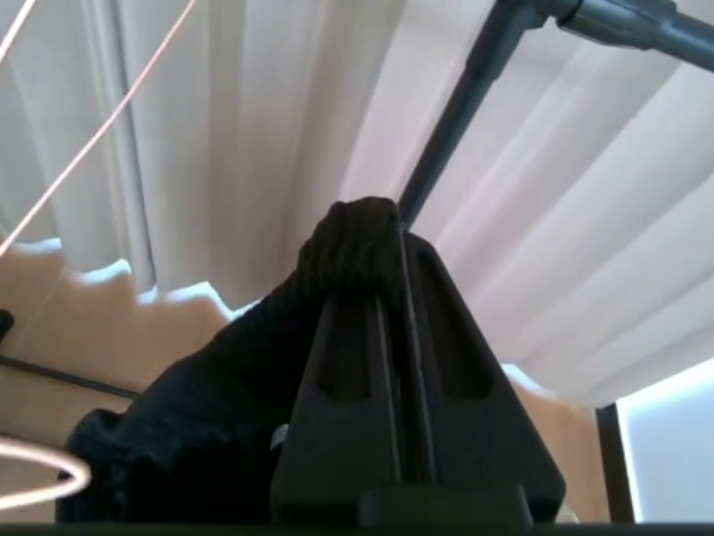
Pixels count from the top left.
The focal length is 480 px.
Checking: how far is pixel 626,157 from my camera right now? -> About 81.5 centimetres
please estimate depth for pixel 448,127 -> About 32.0 centimetres
Is pixel 554,118 more in the foreground than pixel 652,273? (yes/no) -> Yes
distance from pixel 626,157 to pixel 448,127? -> About 64.1 centimetres
How do pixel 487,145 and pixel 5,163 compare, which is closer to the camera? -> Pixel 487,145
Give the depth of pixel 539,170 relative to the camera. -> About 88.3 centimetres
